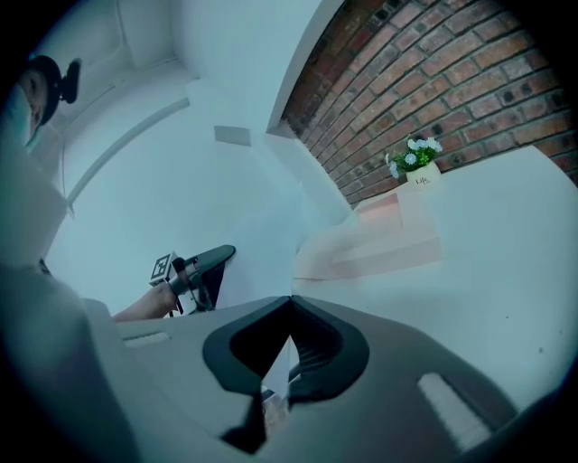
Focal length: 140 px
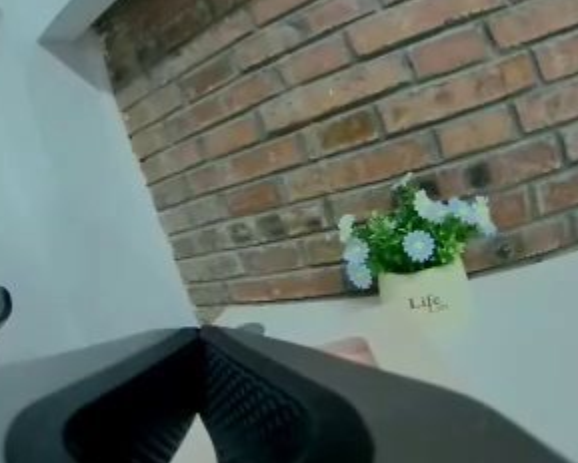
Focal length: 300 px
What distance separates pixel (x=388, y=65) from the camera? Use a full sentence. From the viewpoint of this photo, pixel (x=388, y=65) is 39.5 cm away.
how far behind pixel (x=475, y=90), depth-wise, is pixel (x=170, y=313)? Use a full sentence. With pixel (x=475, y=90) set to zero depth, pixel (x=170, y=313) sits at 24.8 cm.
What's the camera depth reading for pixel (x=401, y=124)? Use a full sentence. Looking through the camera, pixel (x=401, y=124) is about 42.1 cm away.
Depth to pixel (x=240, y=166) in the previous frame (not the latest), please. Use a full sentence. Pixel (x=240, y=166) in the previous frame (not the latest) appears at a camera distance of 75.2 cm.
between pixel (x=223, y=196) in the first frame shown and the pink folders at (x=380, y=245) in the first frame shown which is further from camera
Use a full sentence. Checking pixel (x=223, y=196) in the first frame shown against the pink folders at (x=380, y=245) in the first frame shown, the farther from the camera turns out to be pixel (x=223, y=196) in the first frame shown.
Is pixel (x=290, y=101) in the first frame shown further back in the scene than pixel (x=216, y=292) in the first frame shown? Yes.
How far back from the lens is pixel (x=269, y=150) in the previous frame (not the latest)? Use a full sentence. Pixel (x=269, y=150) in the previous frame (not the latest) appears at a camera distance of 69.7 cm.
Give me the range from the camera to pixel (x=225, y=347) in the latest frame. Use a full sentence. The estimated depth of pixel (x=225, y=347) in the latest frame from the camera is 9.5 cm.
